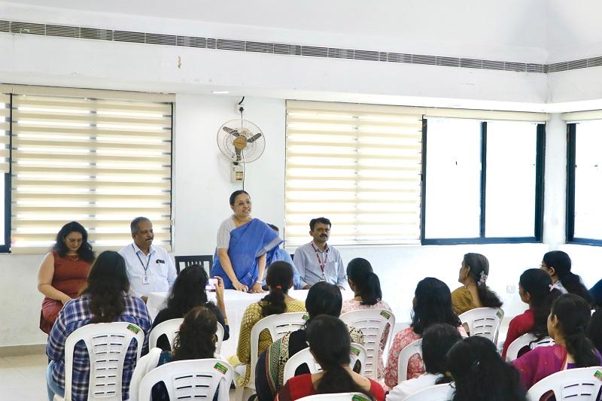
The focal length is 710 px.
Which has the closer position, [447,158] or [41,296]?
[41,296]

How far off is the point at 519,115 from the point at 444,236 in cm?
169

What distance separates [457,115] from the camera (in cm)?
810

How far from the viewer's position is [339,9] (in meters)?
6.57

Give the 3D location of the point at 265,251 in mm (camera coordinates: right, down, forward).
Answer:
(-301, 431, 5969)

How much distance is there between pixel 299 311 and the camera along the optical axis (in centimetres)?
416

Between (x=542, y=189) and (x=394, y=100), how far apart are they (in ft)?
8.41

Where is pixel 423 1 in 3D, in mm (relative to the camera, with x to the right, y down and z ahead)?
(1165, -1899, 6754)

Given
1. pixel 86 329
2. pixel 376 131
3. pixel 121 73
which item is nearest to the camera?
pixel 86 329

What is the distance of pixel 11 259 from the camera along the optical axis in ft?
21.1

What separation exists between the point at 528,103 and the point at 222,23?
3492 millimetres

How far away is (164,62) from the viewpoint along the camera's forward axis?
6113mm

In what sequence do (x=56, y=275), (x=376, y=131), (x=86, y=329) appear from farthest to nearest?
(x=376, y=131) > (x=56, y=275) > (x=86, y=329)

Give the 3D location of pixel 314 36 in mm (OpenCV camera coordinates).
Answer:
(123, -1536, 6641)

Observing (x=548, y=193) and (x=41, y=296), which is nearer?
(x=41, y=296)

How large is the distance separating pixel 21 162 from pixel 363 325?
3.78m

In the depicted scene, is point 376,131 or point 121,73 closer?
point 121,73

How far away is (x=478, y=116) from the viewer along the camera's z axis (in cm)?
820

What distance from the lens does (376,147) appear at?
25.3 ft

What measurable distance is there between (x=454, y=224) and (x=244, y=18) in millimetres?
3648

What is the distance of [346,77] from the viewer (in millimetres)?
6777

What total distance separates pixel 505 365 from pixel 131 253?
374 cm

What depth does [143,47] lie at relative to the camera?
19.8ft
